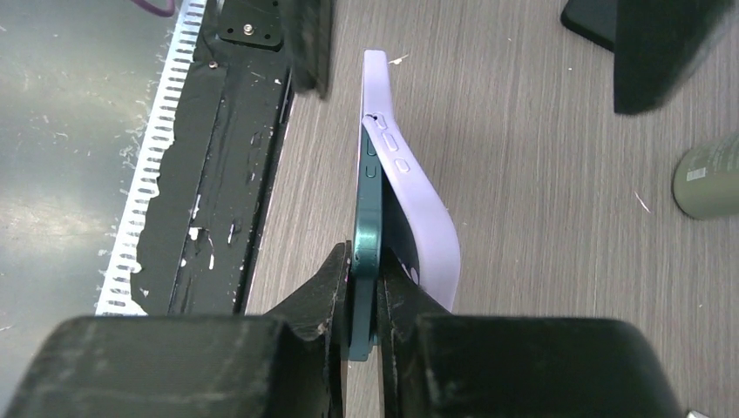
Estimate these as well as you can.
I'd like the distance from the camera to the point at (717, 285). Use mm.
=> 371mm
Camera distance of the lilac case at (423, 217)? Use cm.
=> 10.5cm
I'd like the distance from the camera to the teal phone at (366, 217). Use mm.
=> 109mm
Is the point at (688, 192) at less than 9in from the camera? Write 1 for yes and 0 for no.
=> 0
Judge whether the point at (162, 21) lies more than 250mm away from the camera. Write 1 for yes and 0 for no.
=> 1
